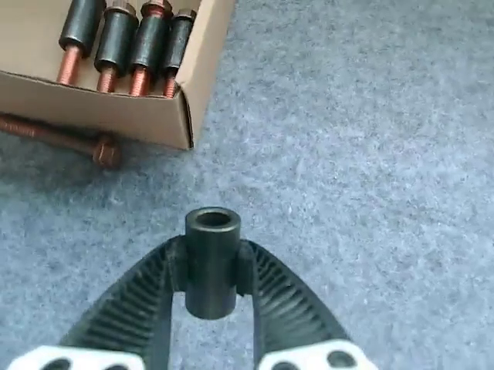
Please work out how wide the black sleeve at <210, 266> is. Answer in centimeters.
1.7 centimeters
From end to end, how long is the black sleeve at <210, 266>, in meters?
0.040 meters
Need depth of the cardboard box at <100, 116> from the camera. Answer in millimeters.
170 millimeters
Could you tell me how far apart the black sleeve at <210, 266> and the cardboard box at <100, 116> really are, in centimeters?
10.1 centimeters
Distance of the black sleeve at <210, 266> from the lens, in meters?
0.115 meters
